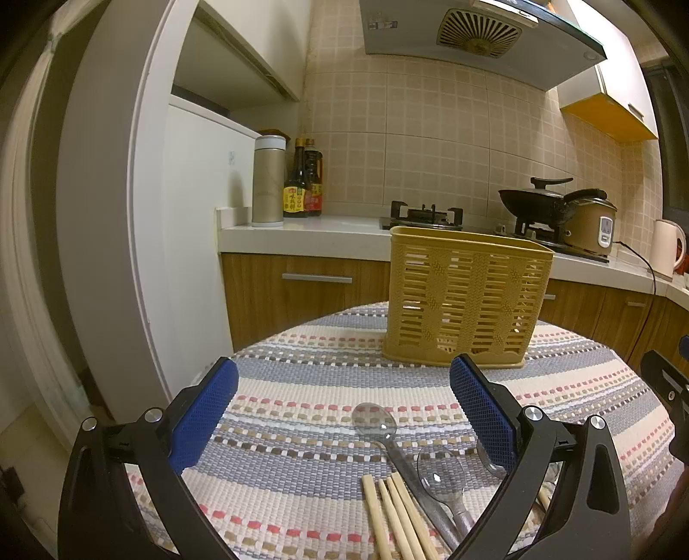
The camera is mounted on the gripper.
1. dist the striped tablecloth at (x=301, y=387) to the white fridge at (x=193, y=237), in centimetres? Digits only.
37.3
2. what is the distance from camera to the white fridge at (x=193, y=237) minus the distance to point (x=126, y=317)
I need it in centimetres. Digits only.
13.4
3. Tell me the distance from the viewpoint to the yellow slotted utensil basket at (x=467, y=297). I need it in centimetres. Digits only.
27.9
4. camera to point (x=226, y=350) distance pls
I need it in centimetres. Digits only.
64.0
